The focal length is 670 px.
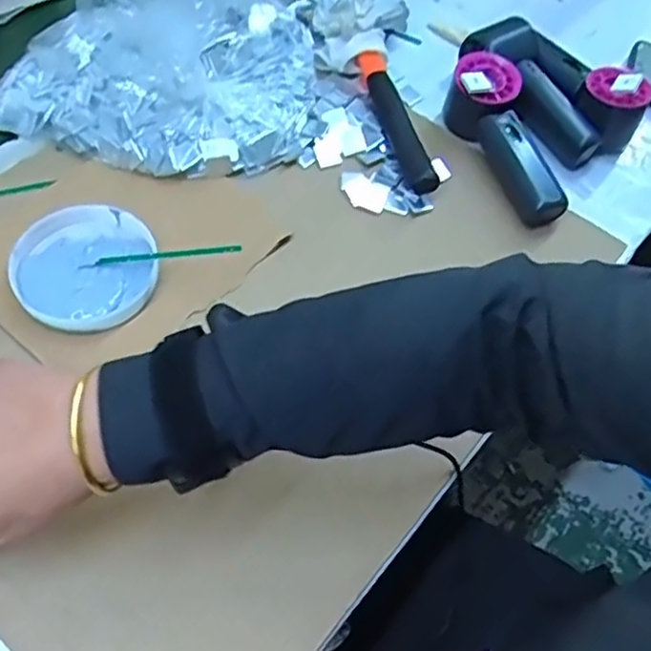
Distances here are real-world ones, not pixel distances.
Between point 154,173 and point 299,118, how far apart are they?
12.9 cm

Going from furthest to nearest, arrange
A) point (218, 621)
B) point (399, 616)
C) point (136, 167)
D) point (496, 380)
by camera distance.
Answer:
1. point (136, 167)
2. point (399, 616)
3. point (218, 621)
4. point (496, 380)

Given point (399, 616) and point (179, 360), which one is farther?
point (399, 616)

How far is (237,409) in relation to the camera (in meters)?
0.31

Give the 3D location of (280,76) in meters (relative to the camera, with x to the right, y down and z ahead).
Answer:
(-0.039, -0.214, 0.580)

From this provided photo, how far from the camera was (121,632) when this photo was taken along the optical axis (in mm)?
391

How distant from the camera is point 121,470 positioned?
31.6cm

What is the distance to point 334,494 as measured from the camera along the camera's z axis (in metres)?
0.44

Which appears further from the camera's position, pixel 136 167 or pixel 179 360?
pixel 136 167

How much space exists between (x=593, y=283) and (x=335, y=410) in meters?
0.13

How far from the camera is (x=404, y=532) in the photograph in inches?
17.20

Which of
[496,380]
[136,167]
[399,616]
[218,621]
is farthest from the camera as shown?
[136,167]

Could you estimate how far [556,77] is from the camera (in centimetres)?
60.2

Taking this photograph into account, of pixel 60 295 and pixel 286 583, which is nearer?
pixel 286 583

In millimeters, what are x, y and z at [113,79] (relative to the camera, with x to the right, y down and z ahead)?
(-178, -205, 563)

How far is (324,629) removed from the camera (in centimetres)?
40.9

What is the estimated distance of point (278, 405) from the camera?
12.26 inches

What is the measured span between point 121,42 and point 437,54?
0.30 meters

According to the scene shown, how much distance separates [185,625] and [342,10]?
53.2 cm

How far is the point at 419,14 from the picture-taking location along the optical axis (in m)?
0.71

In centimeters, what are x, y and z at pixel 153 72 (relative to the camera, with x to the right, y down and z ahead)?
(-14.1, -20.8, 55.2)

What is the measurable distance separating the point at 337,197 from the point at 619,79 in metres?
0.27

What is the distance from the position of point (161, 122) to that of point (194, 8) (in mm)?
91
